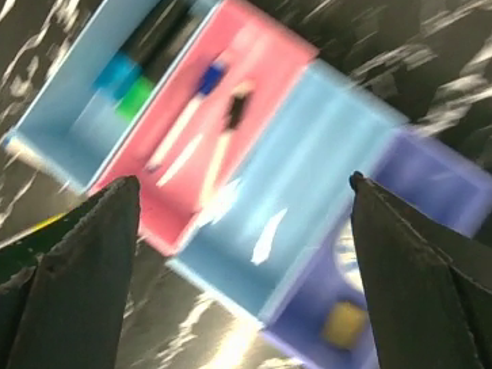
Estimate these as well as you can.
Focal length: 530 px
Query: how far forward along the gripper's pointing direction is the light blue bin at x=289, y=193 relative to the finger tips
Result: Something like 0.150 m.
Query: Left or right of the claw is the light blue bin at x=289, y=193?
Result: Right, I think.
